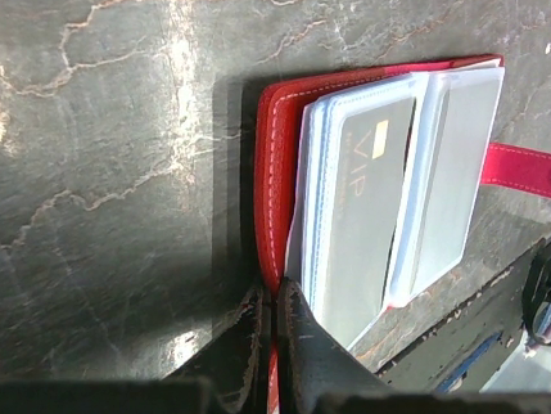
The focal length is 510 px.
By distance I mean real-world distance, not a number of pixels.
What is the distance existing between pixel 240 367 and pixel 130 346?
0.160ft

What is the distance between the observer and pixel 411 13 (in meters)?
0.166

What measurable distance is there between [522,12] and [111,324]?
226mm

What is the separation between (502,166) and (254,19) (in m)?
0.170

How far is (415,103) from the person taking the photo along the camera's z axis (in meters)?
0.161

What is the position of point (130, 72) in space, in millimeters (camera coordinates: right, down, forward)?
(-28, -26, 100)

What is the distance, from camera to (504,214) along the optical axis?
31.7 cm

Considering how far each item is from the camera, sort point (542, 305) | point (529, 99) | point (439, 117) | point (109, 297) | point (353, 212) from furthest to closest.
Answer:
1. point (542, 305)
2. point (529, 99)
3. point (439, 117)
4. point (353, 212)
5. point (109, 297)

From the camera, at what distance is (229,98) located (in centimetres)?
12.1

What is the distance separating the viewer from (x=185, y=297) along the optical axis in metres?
0.130

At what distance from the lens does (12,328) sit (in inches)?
3.84

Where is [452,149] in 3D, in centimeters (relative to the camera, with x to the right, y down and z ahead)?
(6.9, -2.2, 19.5)

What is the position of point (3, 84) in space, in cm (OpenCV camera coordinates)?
(-4.5, -2.0, 8.4)

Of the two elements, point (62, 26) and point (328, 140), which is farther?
point (328, 140)

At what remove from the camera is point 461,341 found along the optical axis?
0.332 m

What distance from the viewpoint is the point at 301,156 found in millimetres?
131

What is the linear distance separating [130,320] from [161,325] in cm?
1.0

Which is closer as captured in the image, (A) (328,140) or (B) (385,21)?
(A) (328,140)

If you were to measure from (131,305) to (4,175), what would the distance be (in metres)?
0.043

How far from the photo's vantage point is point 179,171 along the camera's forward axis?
11.6 centimetres

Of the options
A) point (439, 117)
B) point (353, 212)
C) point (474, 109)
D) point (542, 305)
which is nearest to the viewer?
point (353, 212)

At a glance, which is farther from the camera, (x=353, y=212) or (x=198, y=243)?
(x=353, y=212)
